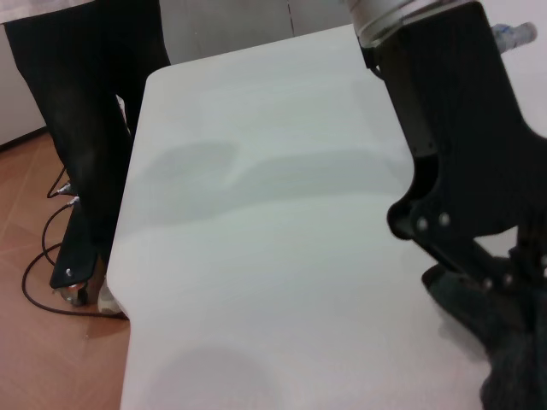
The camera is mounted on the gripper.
**Question:** For the log: distance between the point at (351,323) and the point at (181,56)? Report lengths in millimetres.
**Answer:** 1617

**Question:** For the log: distance between the point at (230,328) and the point at (261,397)? Report lengths in millimetres.
**Answer:** 53

**Question:** For the log: distance between the point at (57,169) and the point at (51,67)? Report lengths in millimetres.
**Answer:** 949

**Question:** Which is nearer to the camera, would you say: the point at (181,56) or the point at (261,397)?
**Answer:** point at (261,397)

